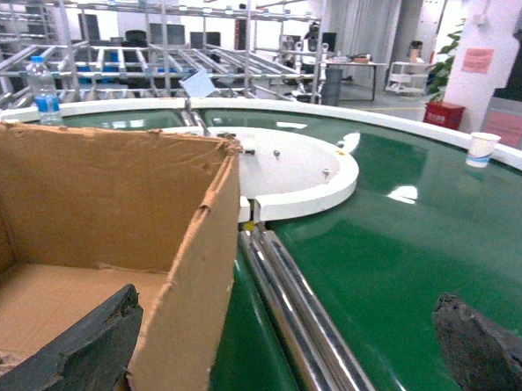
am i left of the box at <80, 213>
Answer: No.
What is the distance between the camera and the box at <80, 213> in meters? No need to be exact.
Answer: 0.45 meters.
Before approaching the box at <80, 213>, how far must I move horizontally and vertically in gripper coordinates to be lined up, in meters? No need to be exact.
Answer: 0.23 meters to the left and 0.15 meters down.
